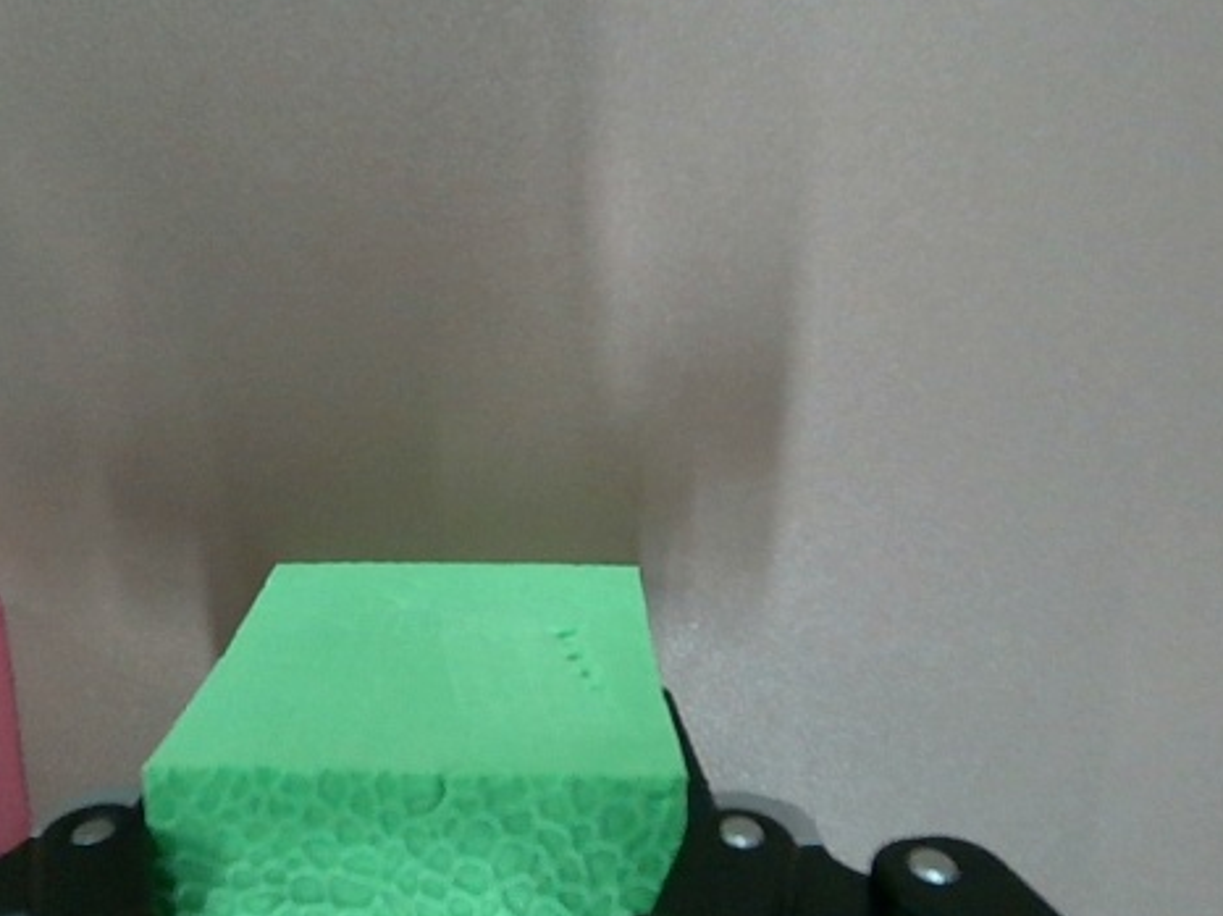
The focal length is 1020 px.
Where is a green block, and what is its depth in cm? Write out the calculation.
Position in the image: (415, 799)
Edge pixels: (145, 786), (683, 786)
Size in pixels = 683 - 145 = 538 px
Physical size ≈ 5.6 cm
Distance = focal length · physical size / size in pixels = 1020 · 5.6 / 538 = 10.6 cm
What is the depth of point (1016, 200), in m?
0.15
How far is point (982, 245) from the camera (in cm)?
15.3
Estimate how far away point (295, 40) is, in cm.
14.9
